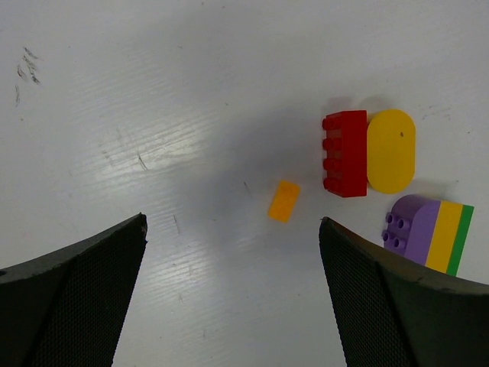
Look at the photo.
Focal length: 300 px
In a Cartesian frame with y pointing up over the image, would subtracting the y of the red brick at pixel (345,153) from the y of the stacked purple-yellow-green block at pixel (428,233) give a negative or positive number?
Negative.
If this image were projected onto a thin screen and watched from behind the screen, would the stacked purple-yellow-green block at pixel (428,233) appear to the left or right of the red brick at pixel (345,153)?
Left.
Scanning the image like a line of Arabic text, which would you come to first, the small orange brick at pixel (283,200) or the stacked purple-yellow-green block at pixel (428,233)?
The stacked purple-yellow-green block.
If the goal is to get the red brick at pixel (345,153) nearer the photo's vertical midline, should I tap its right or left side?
Right.
